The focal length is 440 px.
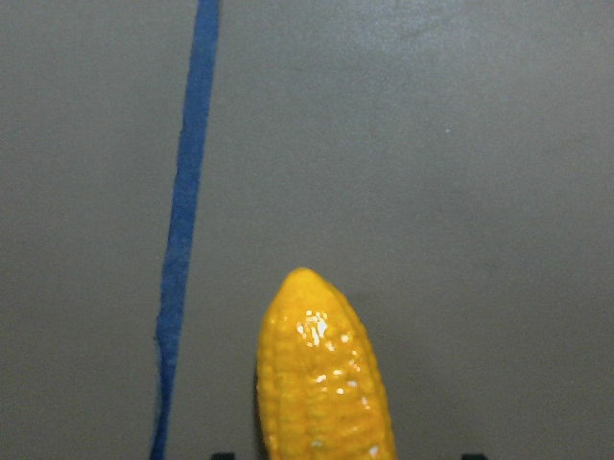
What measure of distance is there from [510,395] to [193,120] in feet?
0.52

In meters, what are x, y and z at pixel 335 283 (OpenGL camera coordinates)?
(0.010, -0.021, -0.169)

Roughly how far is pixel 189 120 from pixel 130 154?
0.088 ft

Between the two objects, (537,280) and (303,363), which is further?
(537,280)

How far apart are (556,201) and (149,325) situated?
16.2 centimetres

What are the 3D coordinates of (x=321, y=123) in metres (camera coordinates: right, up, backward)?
(0.005, 0.041, -0.172)

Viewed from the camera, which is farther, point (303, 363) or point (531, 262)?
point (531, 262)

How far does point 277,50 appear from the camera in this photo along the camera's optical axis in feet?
0.57

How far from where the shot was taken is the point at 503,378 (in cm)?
16.5

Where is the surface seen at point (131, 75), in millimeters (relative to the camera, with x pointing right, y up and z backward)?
(-70, 61, -176)

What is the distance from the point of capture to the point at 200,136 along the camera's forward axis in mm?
173

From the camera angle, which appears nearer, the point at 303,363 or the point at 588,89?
the point at 303,363

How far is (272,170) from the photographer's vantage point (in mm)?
172

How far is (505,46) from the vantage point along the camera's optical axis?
171mm

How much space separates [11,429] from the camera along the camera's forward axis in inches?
6.74

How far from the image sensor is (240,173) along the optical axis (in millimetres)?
172

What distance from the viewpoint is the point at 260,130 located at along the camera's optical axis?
0.17 metres

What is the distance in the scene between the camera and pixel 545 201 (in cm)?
16.8

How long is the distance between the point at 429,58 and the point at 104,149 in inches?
5.19

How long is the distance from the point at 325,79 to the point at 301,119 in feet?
0.06

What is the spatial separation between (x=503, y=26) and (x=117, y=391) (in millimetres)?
205
